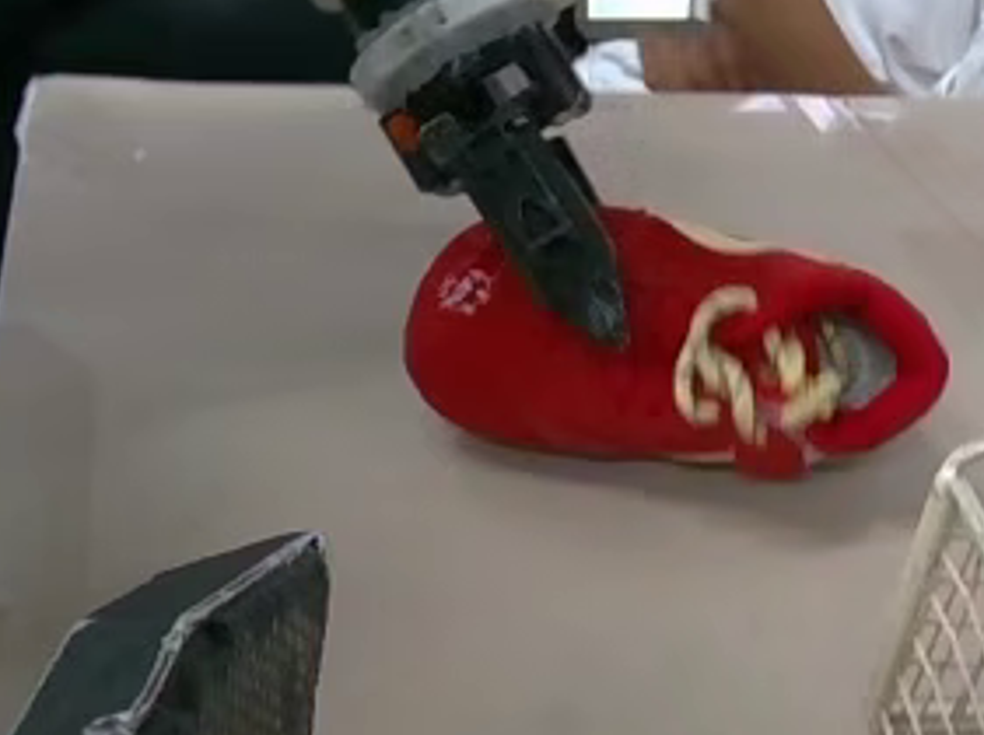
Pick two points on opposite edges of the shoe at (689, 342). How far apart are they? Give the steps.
Real size ≈ 16.2 cm
Edges: (412, 311), (948, 372)
Size in the image = √((948 - 412)² + (372 - 311)²) = 539 px
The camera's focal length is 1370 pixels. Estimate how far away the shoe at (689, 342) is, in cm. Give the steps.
Depth = focal length × real size / size in the image = 1370 × 16.2 / 539 = 41.2 cm
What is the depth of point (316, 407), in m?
0.428
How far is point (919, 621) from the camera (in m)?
0.284
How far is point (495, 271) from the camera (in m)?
0.406
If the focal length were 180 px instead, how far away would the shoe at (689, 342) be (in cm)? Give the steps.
Depth = focal length × real size / size in the image = 180 × 16.2 / 539 = 5.4 cm
